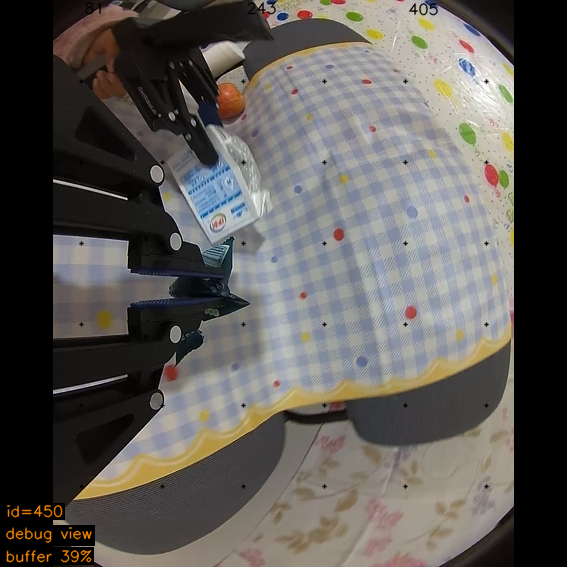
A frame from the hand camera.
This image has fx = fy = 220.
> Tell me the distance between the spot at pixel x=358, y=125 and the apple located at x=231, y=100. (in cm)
roughly 23.7 centimeters
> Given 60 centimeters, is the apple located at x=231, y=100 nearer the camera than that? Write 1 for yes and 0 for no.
1
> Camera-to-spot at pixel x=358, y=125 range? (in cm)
That's 22.1 centimeters.
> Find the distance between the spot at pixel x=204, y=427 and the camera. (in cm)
18.3 centimeters from the camera.
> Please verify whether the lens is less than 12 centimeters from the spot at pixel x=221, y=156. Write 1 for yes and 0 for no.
0
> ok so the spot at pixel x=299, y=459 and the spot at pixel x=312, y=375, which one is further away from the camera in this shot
It's the spot at pixel x=299, y=459.
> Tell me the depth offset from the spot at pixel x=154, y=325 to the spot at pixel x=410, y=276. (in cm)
By about 14.8 centimeters.
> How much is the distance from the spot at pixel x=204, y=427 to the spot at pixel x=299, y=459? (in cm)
It's about 31.0 centimeters.
